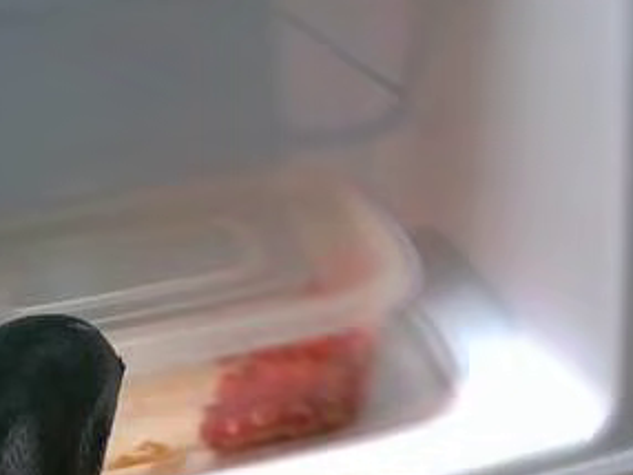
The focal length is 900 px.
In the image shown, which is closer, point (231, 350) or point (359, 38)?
point (231, 350)

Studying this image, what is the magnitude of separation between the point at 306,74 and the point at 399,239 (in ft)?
0.468

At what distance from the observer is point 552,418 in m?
0.294

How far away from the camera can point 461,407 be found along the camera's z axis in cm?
30.7

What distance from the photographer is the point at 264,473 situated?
285 mm

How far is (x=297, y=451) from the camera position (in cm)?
29.4

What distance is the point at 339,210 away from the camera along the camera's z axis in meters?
0.362

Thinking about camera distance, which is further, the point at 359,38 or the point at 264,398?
the point at 359,38

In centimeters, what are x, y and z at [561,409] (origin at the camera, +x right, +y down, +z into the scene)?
(8.3, 5.9, 29.7)

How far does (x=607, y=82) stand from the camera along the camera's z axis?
0.849 ft

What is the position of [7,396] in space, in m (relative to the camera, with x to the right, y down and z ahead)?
(-0.027, 0.014, 0.076)

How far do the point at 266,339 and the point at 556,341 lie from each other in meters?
0.109

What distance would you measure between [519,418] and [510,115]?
111 mm

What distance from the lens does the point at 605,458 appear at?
282mm

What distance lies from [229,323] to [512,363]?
0.380 ft

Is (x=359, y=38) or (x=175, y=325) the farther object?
(x=359, y=38)

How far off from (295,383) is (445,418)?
0.054m

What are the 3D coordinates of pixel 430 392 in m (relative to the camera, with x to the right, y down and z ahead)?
(0.042, 0.056, 0.319)

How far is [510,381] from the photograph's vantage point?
31.8cm

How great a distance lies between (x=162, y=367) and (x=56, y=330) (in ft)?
0.614

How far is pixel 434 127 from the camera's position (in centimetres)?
40.8
